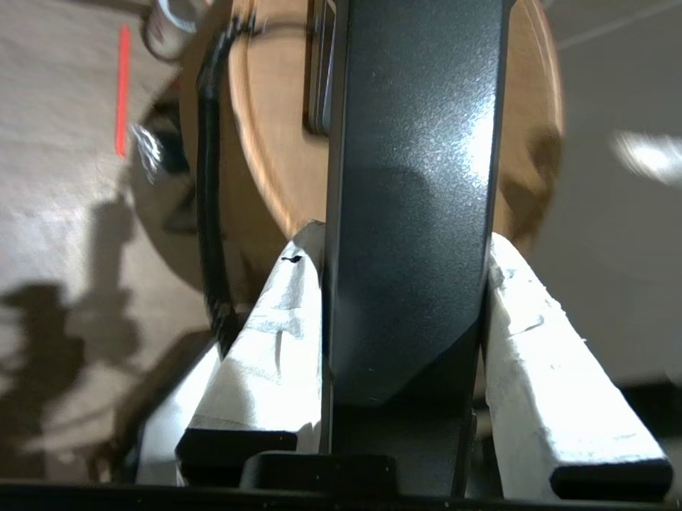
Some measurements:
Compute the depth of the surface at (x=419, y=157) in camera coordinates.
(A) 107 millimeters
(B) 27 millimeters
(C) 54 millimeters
A
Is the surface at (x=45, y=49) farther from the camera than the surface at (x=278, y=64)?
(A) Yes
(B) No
A
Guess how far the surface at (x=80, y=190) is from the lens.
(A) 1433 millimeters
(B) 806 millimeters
B
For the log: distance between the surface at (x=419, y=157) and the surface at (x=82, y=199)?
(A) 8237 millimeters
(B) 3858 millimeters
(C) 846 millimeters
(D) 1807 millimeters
C
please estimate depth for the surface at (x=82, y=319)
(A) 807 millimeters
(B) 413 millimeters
A
